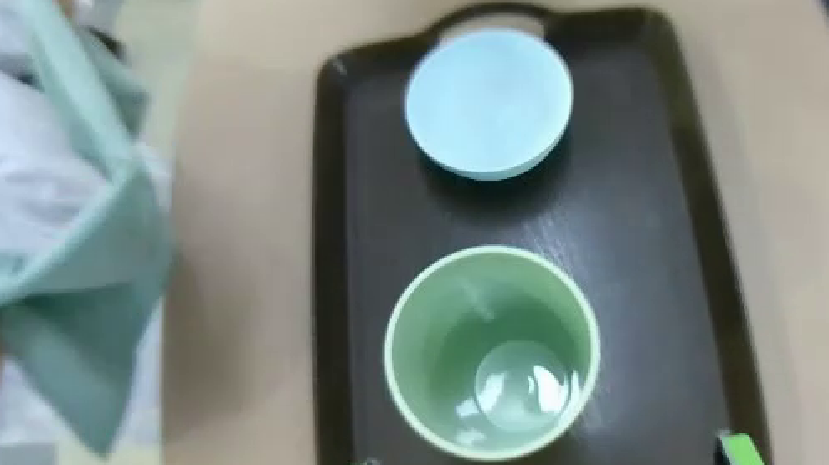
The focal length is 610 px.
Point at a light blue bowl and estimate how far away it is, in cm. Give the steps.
Location: (491, 96)
Opposite edges: (406, 104), (571, 104)
Span in pixels = 571 − 406 = 165 px
Actual span ≈ 11.3 cm
Depth = focal length × actual span / span in pixels = 610 × 11.3 / 165 = 41.8 cm
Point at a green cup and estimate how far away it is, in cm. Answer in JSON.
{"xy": [520, 380], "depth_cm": 38.9}
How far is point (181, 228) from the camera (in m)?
0.462
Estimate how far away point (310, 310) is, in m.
0.396
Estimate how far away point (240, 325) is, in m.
0.429
